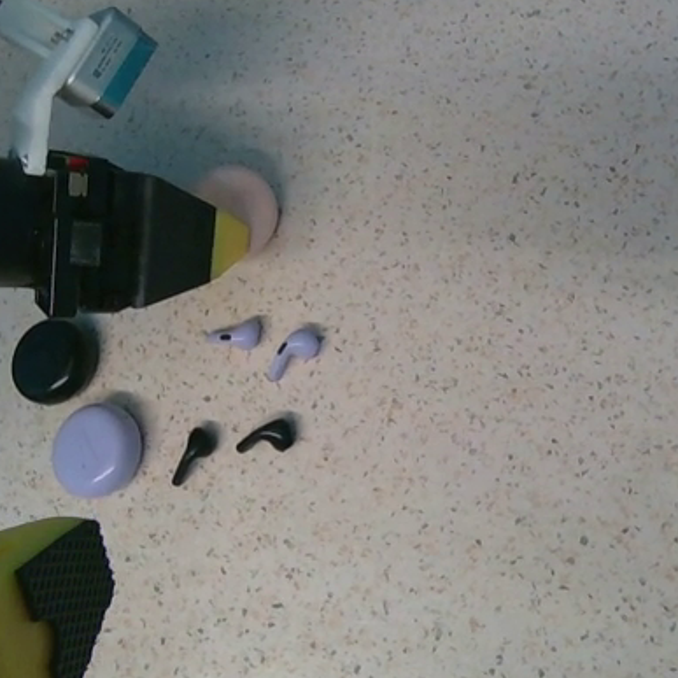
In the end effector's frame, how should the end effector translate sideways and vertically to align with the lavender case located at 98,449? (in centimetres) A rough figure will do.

left: 17 centimetres, down: 16 centimetres

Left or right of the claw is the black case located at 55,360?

left

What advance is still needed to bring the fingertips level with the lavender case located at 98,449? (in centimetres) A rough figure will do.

21 centimetres

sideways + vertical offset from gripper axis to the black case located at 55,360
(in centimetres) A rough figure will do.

left: 21 centimetres, down: 13 centimetres

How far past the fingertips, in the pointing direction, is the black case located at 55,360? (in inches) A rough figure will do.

10 inches

